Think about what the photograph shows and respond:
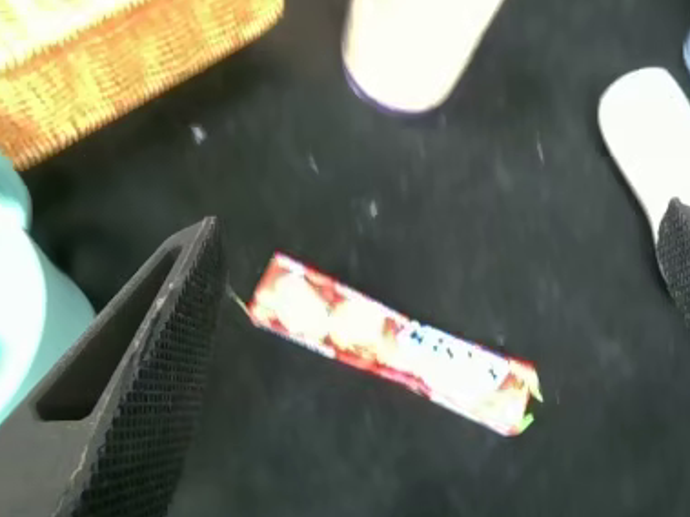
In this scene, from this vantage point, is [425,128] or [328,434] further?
[425,128]

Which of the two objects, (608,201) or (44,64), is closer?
(44,64)

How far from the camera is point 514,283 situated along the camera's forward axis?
28.4cm

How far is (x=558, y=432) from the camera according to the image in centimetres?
26.4

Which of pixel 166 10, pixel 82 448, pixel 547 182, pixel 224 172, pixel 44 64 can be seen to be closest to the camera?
pixel 82 448

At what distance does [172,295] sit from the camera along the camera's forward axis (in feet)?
0.294

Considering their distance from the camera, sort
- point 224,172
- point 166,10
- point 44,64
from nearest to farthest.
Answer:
point 44,64, point 166,10, point 224,172

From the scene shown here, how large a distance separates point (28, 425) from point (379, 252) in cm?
21.6

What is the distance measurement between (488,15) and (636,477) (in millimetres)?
219

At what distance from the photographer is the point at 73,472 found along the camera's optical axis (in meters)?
0.067

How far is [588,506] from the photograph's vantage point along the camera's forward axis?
0.255 m

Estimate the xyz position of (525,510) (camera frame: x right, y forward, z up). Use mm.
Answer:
(79, 251, -110)

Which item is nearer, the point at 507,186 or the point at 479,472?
the point at 479,472

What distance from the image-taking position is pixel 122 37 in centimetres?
24.9

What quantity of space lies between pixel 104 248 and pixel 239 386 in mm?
84

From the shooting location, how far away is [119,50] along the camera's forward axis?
25.3cm

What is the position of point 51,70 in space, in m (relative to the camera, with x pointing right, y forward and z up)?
(-0.113, 0.237, 0.073)

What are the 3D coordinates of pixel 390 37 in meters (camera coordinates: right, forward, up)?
(0.021, 0.256, 0.097)

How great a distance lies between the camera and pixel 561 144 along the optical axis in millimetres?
313

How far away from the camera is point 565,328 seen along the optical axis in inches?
11.03

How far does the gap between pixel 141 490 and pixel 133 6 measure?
21.1cm

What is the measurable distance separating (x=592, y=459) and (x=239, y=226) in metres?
0.194

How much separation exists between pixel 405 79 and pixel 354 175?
0.052 m
